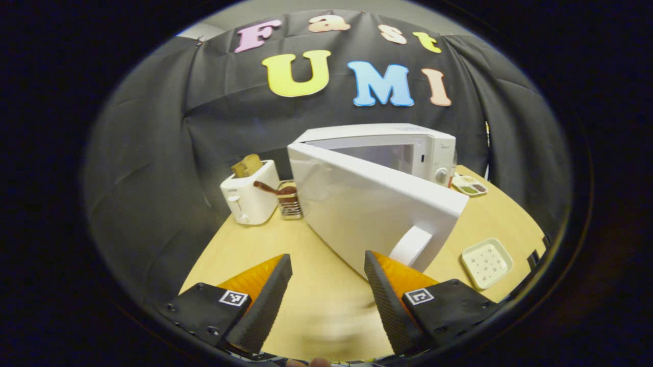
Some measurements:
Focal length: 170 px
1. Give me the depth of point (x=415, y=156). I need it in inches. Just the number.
15.4
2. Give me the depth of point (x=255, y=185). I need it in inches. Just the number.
15.3
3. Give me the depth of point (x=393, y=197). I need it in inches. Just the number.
5.9
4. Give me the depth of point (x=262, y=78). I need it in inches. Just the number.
23.4
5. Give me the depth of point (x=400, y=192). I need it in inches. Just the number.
5.6
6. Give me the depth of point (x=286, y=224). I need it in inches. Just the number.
19.4
